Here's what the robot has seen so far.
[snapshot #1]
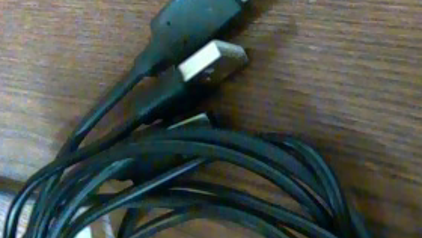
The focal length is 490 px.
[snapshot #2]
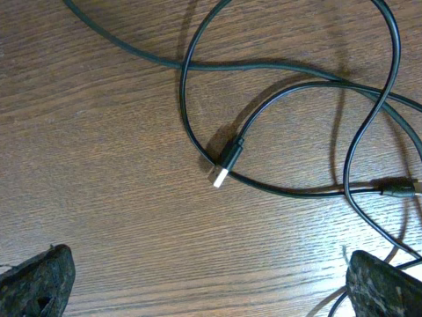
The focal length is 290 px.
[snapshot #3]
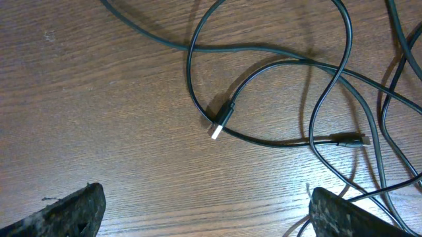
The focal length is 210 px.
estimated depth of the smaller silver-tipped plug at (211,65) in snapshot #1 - 12 cm
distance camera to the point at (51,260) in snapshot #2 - 8 cm
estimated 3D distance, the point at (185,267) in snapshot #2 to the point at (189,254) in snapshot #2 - 1 cm
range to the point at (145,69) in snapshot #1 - 14 cm
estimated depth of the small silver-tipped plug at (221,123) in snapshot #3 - 19 cm
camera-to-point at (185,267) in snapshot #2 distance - 21 cm
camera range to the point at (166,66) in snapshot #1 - 14 cm
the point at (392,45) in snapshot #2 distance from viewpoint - 17 cm
